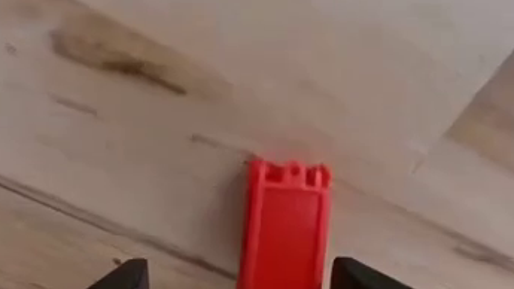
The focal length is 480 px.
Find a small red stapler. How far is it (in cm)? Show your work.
Location: (283, 253)
Edge pixels: (242, 251), (324, 258)
Apparent size = sqrt((324 - 242)**2 + (258 - 251)**2) = 82 px
True size ~ 1.9 cm
Distance from the camera = focal length * true size / apparent size = 480 * 1.9 / 82 = 11.1 cm
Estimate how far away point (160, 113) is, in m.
0.11
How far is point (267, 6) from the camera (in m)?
0.10
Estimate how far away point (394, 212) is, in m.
0.12
